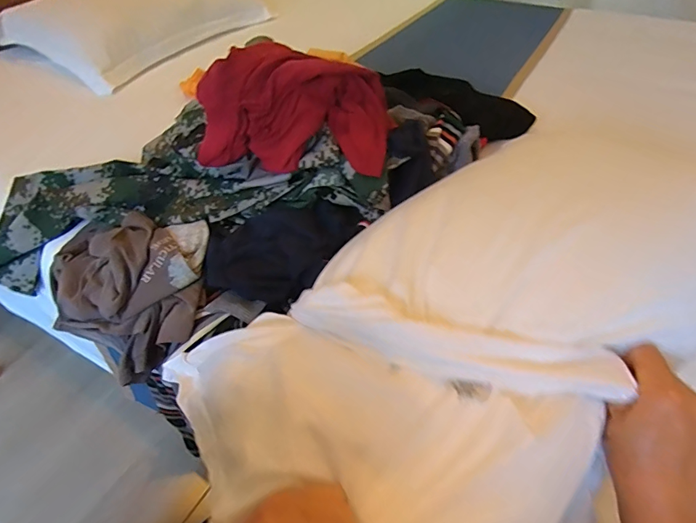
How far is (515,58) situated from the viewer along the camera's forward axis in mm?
1311

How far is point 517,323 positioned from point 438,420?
0.098 meters

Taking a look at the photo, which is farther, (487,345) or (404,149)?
(404,149)

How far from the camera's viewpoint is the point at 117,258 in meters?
0.560

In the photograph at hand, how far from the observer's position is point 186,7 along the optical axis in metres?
1.264

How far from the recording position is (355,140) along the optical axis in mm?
578

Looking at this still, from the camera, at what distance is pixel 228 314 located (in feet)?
1.834

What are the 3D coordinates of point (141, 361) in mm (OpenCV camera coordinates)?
(-275, 133, 546)

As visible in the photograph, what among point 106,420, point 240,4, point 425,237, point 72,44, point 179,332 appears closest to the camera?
point 425,237

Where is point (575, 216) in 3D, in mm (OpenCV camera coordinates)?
(227, -44, 409)

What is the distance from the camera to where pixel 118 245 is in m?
0.570

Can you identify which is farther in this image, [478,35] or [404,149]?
[478,35]

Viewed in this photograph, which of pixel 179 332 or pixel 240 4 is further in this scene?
pixel 240 4

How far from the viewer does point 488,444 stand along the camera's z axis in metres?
0.273

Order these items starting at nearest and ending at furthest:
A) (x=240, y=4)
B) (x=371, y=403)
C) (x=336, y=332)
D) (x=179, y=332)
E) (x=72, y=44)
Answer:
(x=371, y=403)
(x=336, y=332)
(x=179, y=332)
(x=72, y=44)
(x=240, y=4)

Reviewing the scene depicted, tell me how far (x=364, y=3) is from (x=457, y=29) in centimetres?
46.6

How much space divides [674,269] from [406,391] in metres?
0.295

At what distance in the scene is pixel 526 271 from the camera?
1.137 ft

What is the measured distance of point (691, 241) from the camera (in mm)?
420

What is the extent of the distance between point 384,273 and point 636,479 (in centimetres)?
23.7

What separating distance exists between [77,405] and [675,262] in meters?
1.268

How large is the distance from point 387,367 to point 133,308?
1.302 ft

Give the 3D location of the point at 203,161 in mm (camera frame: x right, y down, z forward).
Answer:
(-210, -145, 598)
